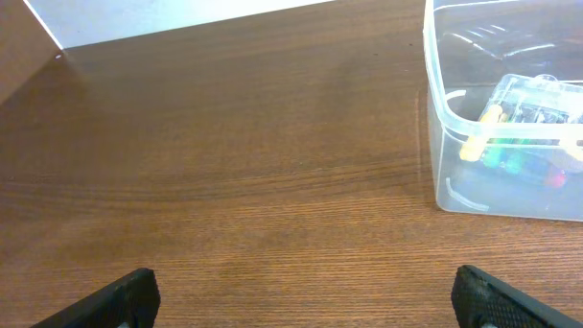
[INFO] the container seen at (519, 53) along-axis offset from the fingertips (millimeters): 282
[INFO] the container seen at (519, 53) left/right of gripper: right
